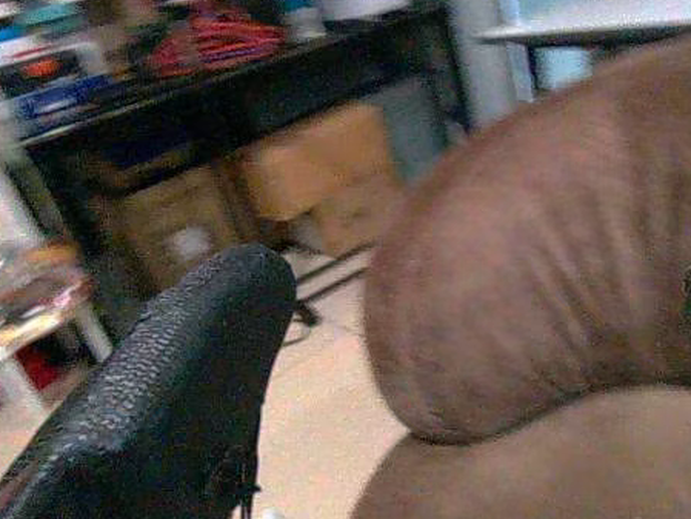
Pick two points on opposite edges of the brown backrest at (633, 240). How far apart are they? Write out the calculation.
Real size ~ 35.8 cm
Edge pixels: (592, 78), (669, 382)
Apparent size = sqrt((669 - 592)**2 + (382 - 78)**2) = 314 px
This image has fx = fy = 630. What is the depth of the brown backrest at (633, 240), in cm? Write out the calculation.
Depth = focal length * real size / apparent size = 630 * 35.8 / 314 = 71.8 cm
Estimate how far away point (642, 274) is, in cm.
67.4
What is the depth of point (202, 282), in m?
0.079
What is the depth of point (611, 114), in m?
0.686
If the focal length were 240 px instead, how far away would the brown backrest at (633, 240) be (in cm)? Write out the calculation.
Depth = focal length * real size / apparent size = 240 * 35.8 / 314 = 27.4 cm
